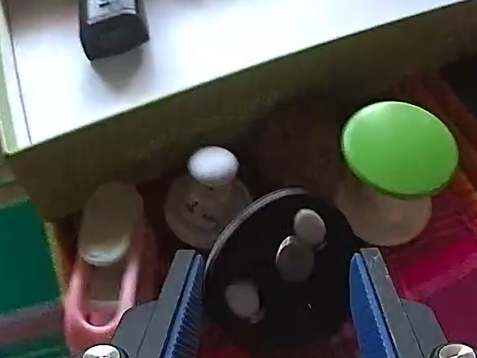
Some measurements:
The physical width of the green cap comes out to 3.3 centimetres.
